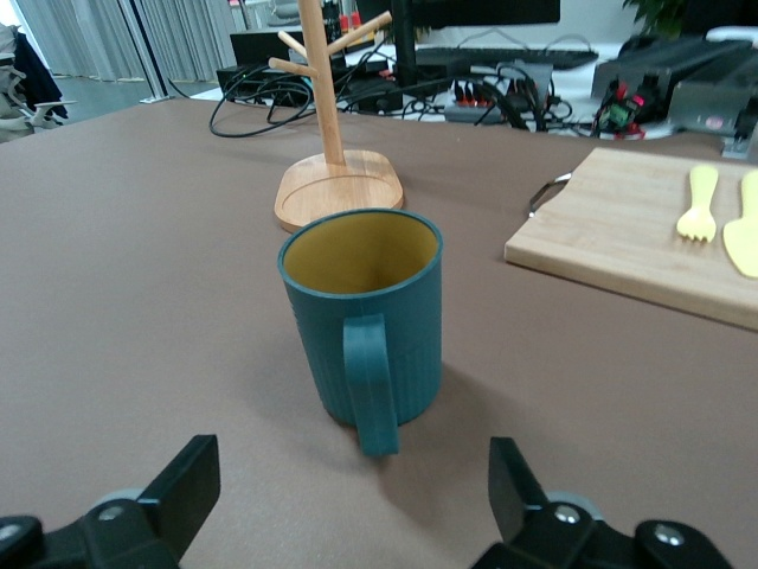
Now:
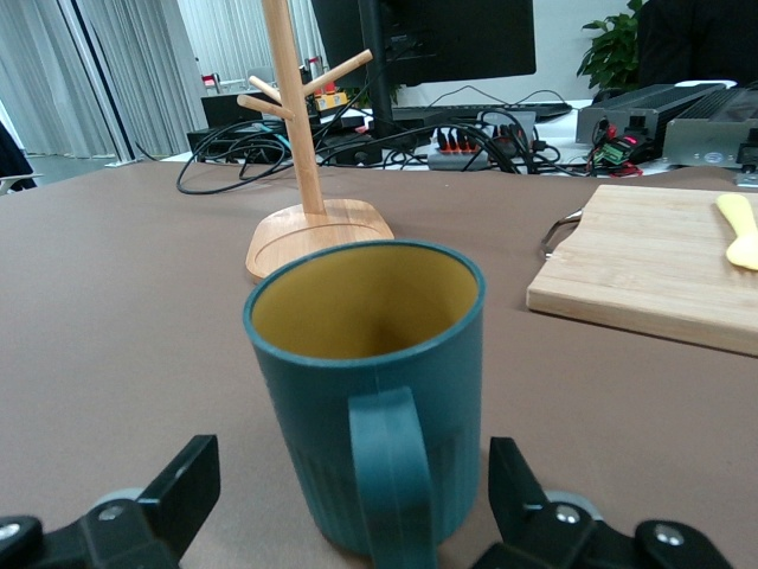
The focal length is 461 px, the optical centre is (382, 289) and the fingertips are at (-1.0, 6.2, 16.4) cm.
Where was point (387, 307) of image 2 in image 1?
[380, 258]
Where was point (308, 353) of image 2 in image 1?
[319, 289]
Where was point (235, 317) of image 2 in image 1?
[264, 256]
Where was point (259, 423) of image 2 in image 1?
[285, 338]
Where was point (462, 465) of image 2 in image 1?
[422, 370]
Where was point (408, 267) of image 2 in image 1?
[395, 229]
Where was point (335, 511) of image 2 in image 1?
[336, 394]
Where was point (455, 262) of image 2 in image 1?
[426, 228]
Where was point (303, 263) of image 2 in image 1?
[320, 224]
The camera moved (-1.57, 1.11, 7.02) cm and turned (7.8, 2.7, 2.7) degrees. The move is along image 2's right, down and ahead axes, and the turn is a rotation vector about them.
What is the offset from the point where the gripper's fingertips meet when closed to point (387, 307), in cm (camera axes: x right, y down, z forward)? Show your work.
In image 1: (380, 258)
Lens distortion: small
Corrected for the turn = (380, 258) rotated by (-7.8, -2.7, -2.7) degrees = (358, 321)
Shift in x = 358 - 387 = -29 px
Pixels from centre = 358 - 382 = -24 px
Depth = (focal length * move right - pixels from centre * move ahead) / shift = (461 * (-1.57) - (-24) * 7.02) / (-29) = (-723.77 - (-168.48)) / (-29) = -555.29 / (-29) = 19.1 cm
Right of the camera = (x - centre x) * depth / focal length = (387 - 382) * 19.1 / 461 = 0.2 cm
Down from the camera = (y - centre y) * depth / focal length = (307 - 289) * 19.1 / 461 = 0.7 cm
From the fingertips = (right, down, depth) - fingertips = (0.2, 0.7, 19.1) - (-1.0, 6.2, 16.4) = (1.2, -5.5, 2.7) cm
If I closed now, would that point be between the fingertips? no
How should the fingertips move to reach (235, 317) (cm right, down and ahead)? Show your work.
In image 1: (264, 256)
Lens distortion: small
Corrected for the turn = (264, 256) rotated by (-7.8, -2.7, -2.7) degrees = (241, 325)
Shift in y = 325 - 317 = 8 px, too small to triangulate
Depth ~ 35.1 cm
Right of the camera = (x - centre x) * depth / focal length = (235 - 382) * 35.1 / 461 = -11.2 cm
Down from the camera = (y - centre y) * depth / focal length = (317 - 289) * 35.1 / 461 = 2.1 cm
From the fingertips = (right, down, depth) - fingertips = (-11.2, 2.1, 35.1) - (-1.0, 6.2, 16.4) = (-10.2, -4.1, 18.7) cm
If I closed now, would that point be between the fingertips? no
